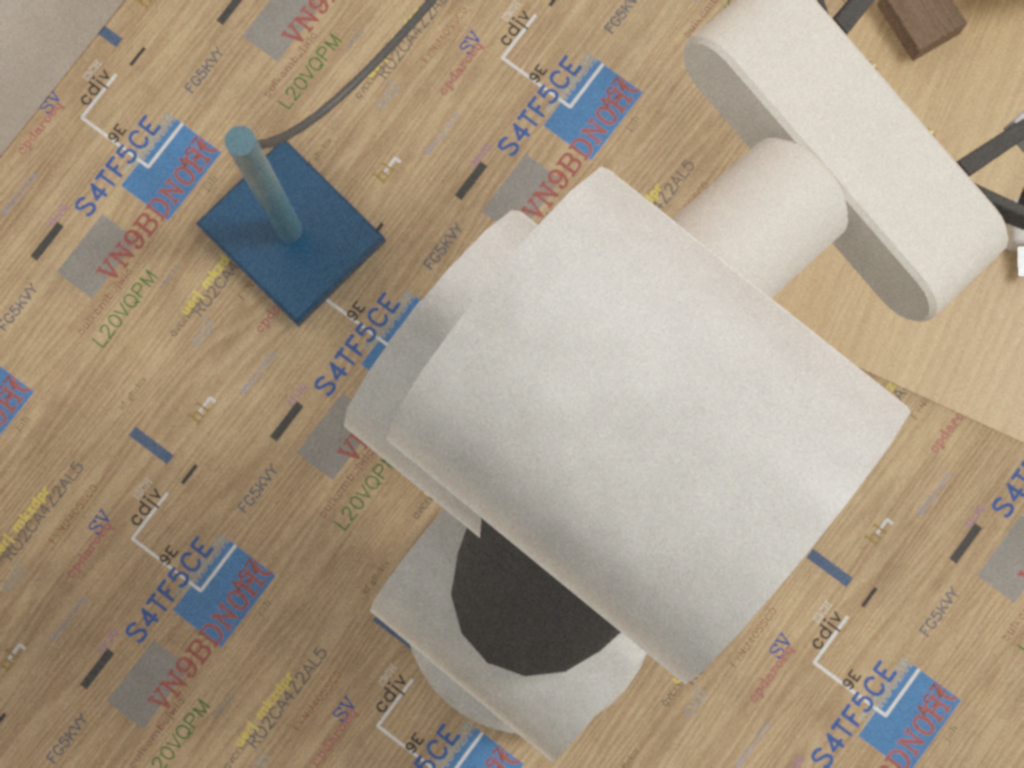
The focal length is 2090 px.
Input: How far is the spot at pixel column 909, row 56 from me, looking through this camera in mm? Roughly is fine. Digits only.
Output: 1181
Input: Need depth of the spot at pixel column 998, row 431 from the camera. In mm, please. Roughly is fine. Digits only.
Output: 1155
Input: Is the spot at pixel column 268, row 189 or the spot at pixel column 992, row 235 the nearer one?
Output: spot at pixel column 992, row 235
